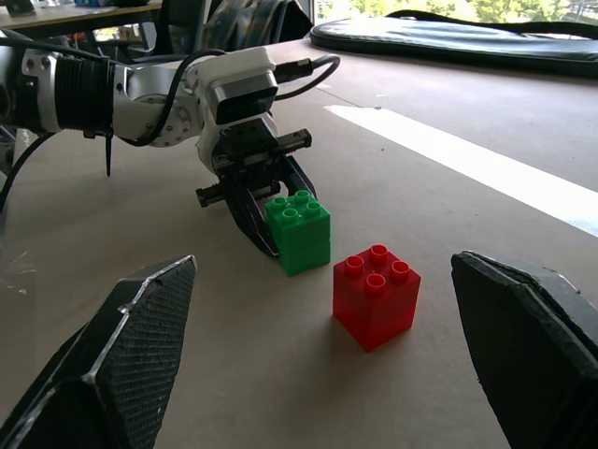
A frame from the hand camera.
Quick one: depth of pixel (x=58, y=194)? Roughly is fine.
It's about 33 cm away.

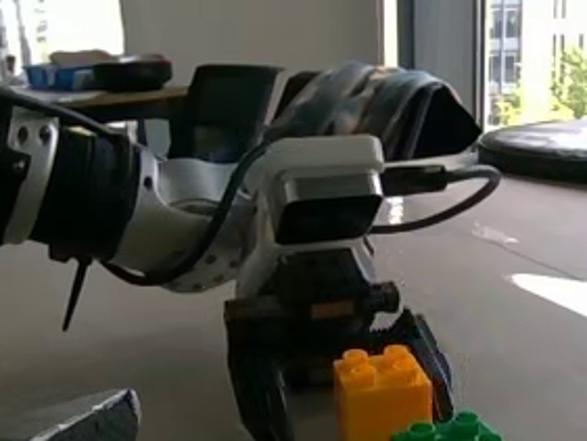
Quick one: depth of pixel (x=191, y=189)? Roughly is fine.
It's about 41 cm away.

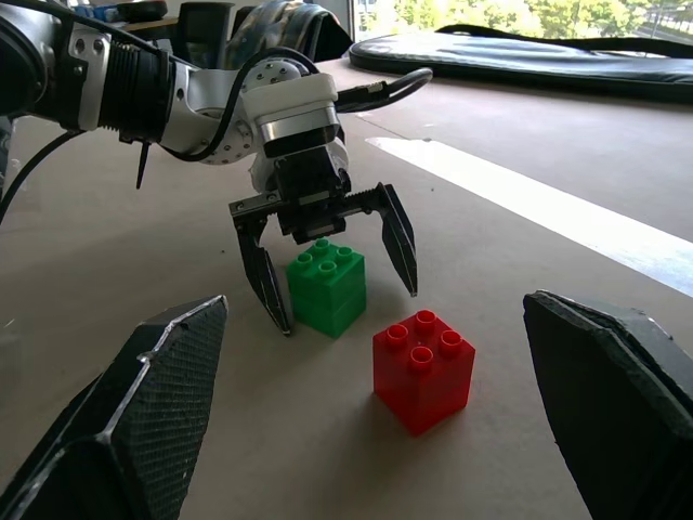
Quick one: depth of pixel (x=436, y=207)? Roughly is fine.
It's about 34 cm away.

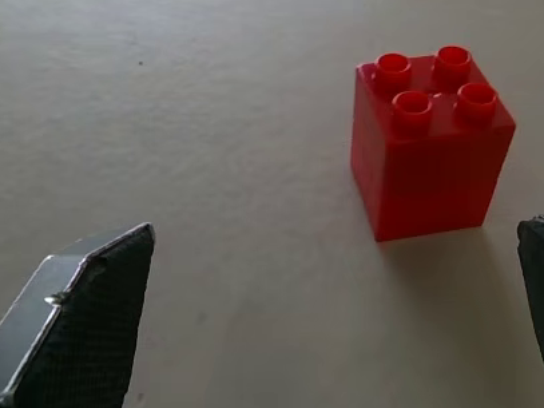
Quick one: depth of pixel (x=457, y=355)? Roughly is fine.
It's about 12 cm away.

